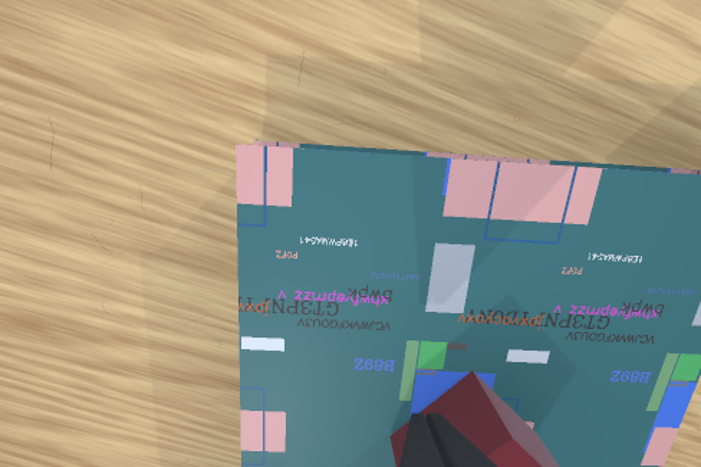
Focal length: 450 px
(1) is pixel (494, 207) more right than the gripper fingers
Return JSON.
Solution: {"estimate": true}
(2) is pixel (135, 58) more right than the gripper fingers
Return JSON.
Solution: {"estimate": false}
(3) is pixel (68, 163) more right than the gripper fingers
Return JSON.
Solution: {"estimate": false}
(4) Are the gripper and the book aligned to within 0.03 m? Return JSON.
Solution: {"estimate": true}
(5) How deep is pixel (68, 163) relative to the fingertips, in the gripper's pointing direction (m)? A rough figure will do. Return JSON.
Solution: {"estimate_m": 0.05}
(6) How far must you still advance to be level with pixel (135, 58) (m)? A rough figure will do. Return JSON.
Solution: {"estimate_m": 0.05}
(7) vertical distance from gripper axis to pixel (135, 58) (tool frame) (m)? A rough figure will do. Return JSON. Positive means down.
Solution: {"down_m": -0.07}
